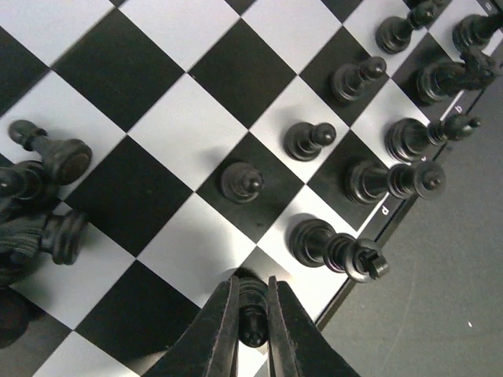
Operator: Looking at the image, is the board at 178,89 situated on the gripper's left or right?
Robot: left
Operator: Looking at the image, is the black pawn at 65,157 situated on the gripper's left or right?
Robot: left
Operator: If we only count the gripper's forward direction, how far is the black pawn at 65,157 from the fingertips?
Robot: about 0.015 meters
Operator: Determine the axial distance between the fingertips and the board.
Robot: about 0.046 meters
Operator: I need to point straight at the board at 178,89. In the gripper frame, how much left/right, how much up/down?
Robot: left 0.029 meters, up 0.056 meters
